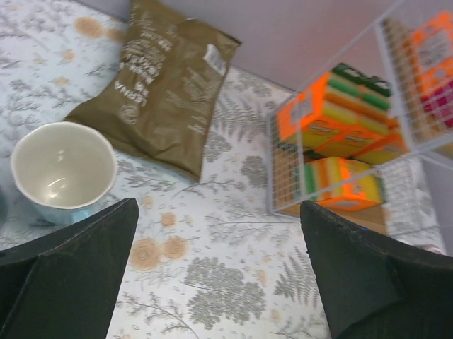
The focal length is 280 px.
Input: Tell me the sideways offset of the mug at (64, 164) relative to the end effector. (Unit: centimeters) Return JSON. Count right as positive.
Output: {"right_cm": -16.7}
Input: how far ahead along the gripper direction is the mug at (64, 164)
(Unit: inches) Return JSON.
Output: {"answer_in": 4.4}
